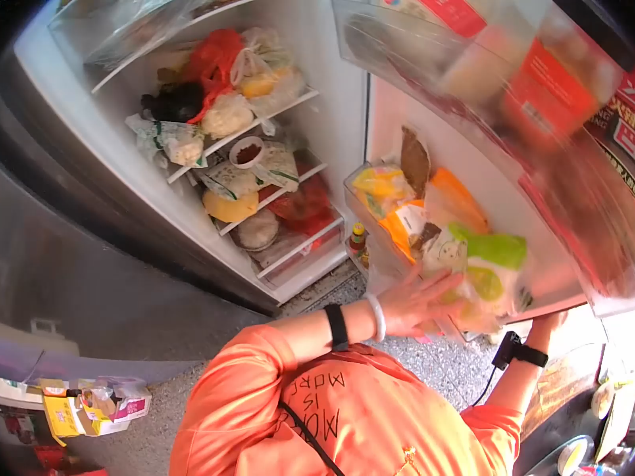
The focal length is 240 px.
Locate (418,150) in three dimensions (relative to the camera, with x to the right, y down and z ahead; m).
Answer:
(0.183, -0.163, 0.401)

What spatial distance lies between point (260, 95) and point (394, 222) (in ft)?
1.43

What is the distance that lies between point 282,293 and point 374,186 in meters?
0.87

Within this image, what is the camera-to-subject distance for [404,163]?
18.13 inches

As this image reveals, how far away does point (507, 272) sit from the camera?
0.24 meters

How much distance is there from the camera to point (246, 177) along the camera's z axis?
738mm

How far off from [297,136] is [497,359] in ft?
2.93

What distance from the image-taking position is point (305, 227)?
1032 mm

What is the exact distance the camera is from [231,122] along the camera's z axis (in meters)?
0.50

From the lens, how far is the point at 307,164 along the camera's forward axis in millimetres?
836

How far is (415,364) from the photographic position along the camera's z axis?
1078mm

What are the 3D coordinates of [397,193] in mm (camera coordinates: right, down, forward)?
(153, -86, 448)

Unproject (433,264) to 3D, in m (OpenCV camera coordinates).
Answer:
(0.192, 0.042, 0.370)

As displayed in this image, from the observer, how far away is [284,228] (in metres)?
1.00

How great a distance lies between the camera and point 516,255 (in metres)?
0.23
